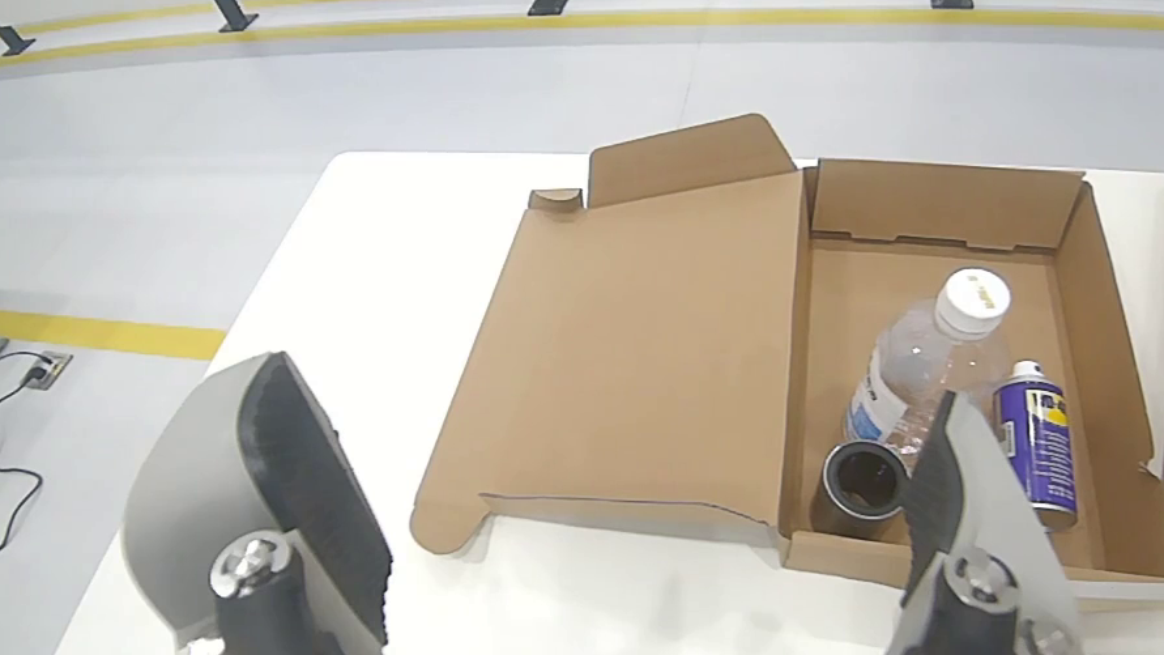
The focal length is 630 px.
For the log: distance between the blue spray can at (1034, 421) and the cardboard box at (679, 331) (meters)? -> around 0.243 m
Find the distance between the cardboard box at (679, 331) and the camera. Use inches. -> around 18.6 in
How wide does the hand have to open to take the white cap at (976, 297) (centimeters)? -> around 2.9 cm
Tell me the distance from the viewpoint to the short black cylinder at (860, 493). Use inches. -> around 14.9 in
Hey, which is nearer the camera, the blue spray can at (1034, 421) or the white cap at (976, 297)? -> the white cap
